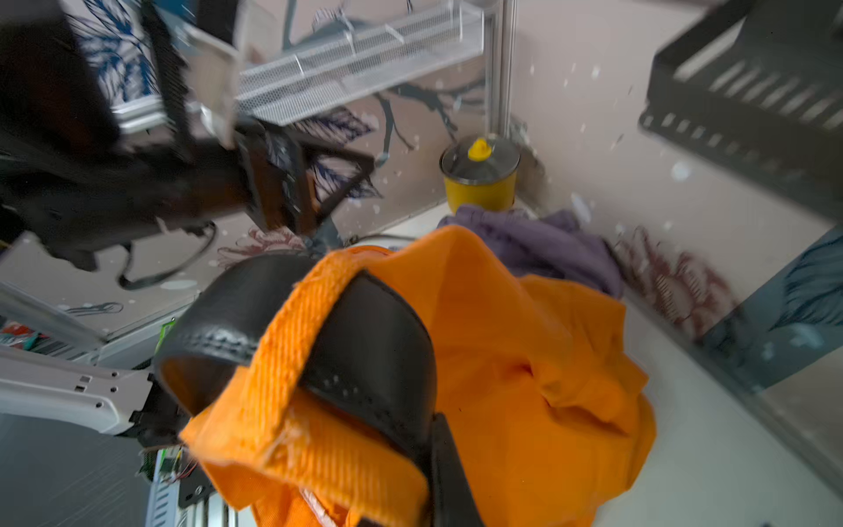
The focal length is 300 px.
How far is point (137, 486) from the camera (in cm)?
47.1
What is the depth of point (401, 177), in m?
0.739
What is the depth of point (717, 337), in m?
0.454
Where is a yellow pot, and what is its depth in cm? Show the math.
Position in the image: (478, 163)
Edge pixels: (443, 173), (516, 172)
Span in the image = √((516 − 443)² + (173 − 172)²) = 73 px
True span ≈ 14.9 cm
Depth = focal length × true span / span in the image = 300 × 14.9 / 73 = 61.2 cm
